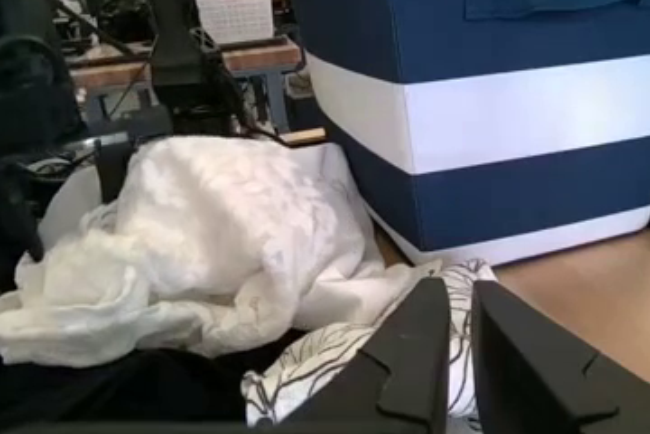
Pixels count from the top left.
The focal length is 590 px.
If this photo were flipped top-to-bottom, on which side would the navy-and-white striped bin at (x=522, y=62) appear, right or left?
Right

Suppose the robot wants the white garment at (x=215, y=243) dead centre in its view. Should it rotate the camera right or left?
Left

